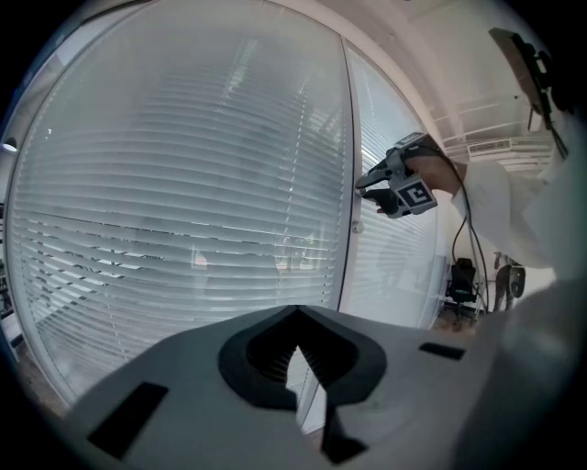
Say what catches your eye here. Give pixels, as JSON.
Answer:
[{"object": "chair", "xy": [460, 276]}]

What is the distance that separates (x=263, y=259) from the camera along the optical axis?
0.262 meters

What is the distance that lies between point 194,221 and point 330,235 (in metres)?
0.288

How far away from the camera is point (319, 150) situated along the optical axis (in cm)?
31.3

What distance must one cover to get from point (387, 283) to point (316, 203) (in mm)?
447

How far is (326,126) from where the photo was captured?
322 mm

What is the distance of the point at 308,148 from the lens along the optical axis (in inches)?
11.76

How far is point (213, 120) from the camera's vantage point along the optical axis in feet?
0.661

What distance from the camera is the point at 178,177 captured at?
0.186m

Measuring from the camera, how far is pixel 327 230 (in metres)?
0.328

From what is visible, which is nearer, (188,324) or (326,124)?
(188,324)

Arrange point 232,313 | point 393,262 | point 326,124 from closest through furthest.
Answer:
point 232,313
point 326,124
point 393,262

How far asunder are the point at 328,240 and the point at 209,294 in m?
0.279

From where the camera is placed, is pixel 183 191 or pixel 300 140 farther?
pixel 300 140

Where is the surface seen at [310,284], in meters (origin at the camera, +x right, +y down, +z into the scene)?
(0.036, 0.110, 0.311)

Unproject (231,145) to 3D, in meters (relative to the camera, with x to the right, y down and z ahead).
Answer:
(-0.122, -0.175, 0.223)

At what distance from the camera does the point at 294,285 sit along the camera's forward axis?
0.962ft

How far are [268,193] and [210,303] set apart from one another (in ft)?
0.777
